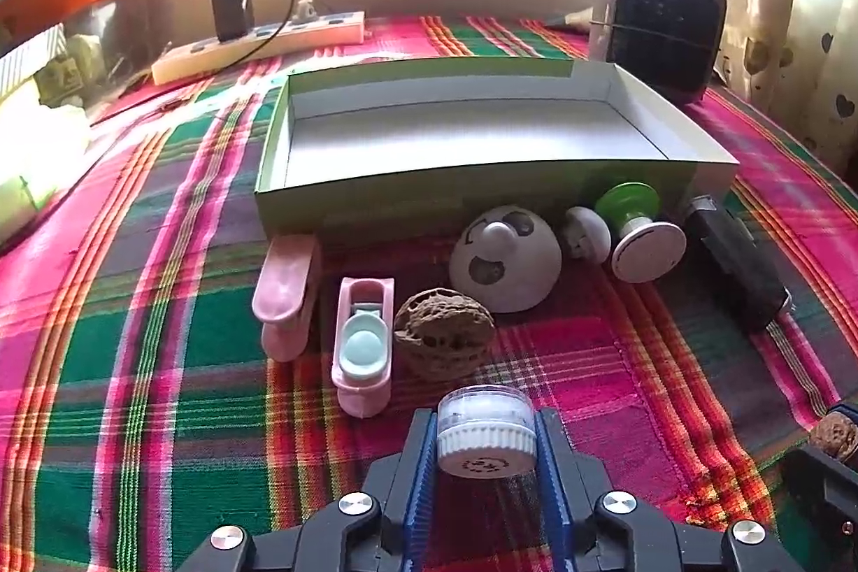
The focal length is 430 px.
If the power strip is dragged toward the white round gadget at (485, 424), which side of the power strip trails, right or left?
left
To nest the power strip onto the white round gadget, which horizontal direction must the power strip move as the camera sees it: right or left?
right
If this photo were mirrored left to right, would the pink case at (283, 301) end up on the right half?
yes
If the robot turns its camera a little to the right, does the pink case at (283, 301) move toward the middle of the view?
no
